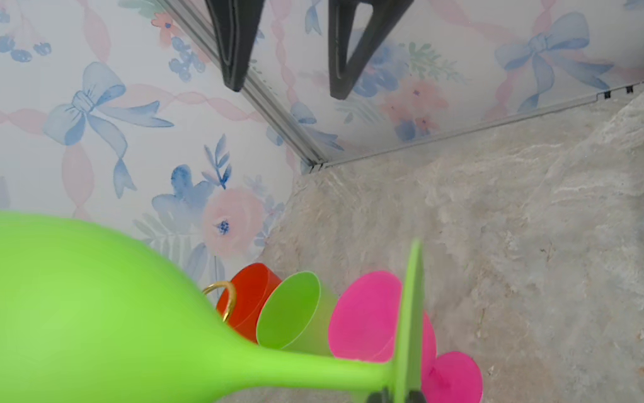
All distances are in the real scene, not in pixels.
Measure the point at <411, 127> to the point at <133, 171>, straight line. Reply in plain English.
It comes to 0.50 m.
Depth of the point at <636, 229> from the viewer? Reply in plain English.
Maybe 0.41 m.
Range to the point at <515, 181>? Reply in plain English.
Around 0.56 m.
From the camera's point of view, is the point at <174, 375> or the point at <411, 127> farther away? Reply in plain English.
My answer is the point at <411, 127>.
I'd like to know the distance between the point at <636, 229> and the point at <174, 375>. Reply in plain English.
~0.48 m
